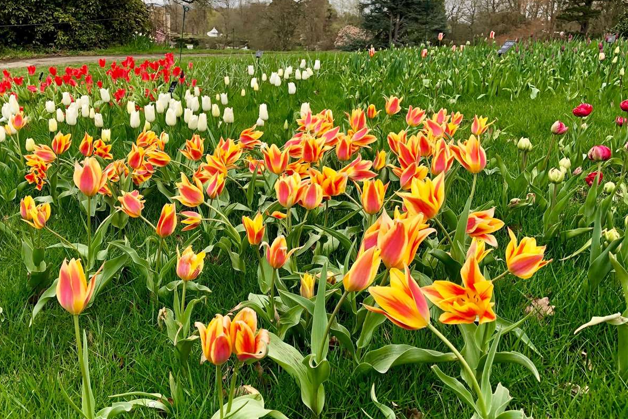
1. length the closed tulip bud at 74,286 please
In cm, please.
6.6 cm.
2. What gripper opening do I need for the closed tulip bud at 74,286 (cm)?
4.5 cm wide.
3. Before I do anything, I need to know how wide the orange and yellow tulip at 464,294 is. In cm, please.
About 9.5 cm, judging by the image.
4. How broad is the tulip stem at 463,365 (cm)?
Something like 0.8 cm.
